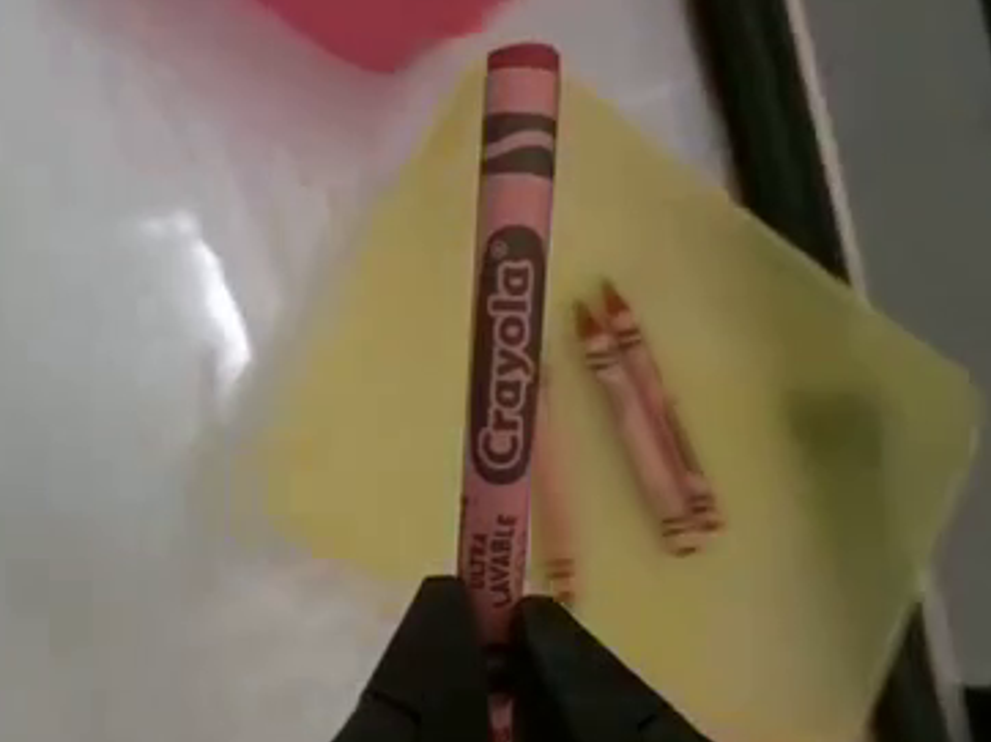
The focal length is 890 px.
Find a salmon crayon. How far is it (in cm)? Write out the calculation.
Location: (518, 157)
Edges: (488, 644), (525, 46)
Size in pixels = sqrt((525 - 488)**2 + (644 - 46)**2) = 599 px
True size ~ 6.2 cm
Distance from the camera = focal length * true size / size in pixels = 890 * 6.2 / 599 = 9.2 cm
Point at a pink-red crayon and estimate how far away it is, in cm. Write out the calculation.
Location: (622, 318)
Edges: (605, 282), (713, 530)
Size in pixels = sqrt((713 - 605)**2 + (530 - 282)**2) = 270 px
True size ~ 8.5 cm
Distance from the camera = focal length * true size / size in pixels = 890 * 8.5 / 270 = 28.0 cm
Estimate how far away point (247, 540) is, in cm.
22.8
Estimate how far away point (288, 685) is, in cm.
22.8
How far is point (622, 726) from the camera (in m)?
0.07
